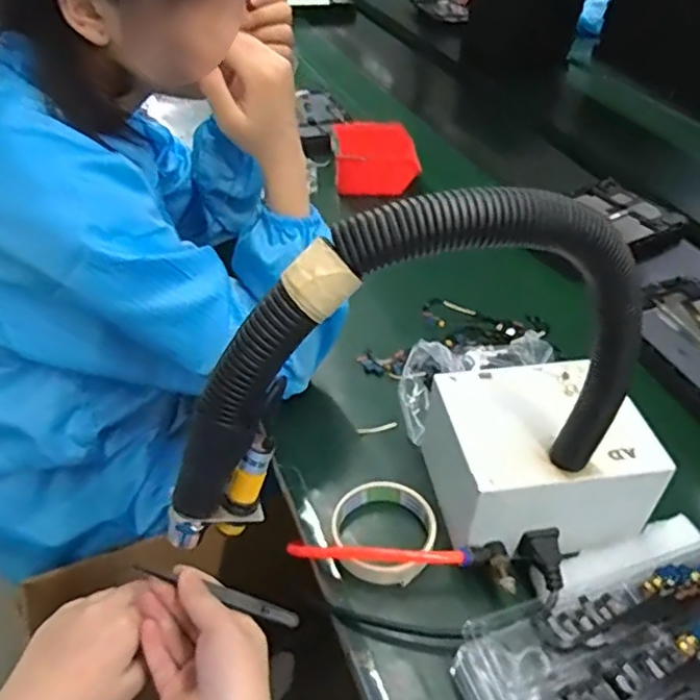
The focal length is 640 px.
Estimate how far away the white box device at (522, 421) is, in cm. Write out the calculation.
Edges: (423, 458), (672, 459)
Physical size across the line of sight ≈ 21.1 cm
Apparent size = √((672 - 423)² + (459 - 458)²) = 249 px
Depth = focal length × physical size / apparent size = 640 × 21.1 / 249 = 54.2 cm
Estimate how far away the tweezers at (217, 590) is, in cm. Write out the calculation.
Edges: (136, 565), (297, 627)
Physical size across the line of sight ≈ 11.5 cm
Apparent size = √((297 - 136)² + (627 - 565)²) = 173 px
Depth = focal length × physical size / apparent size = 640 × 11.5 / 173 = 42.5 cm
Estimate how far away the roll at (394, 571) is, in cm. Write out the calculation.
Edges: (331, 533), (437, 533)
Physical size across the line of sight ≈ 9.0 cm
Apparent size = 437 - 331 = 106 px
Depth = focal length × physical size / apparent size = 640 × 9.0 / 106 = 54.3 cm
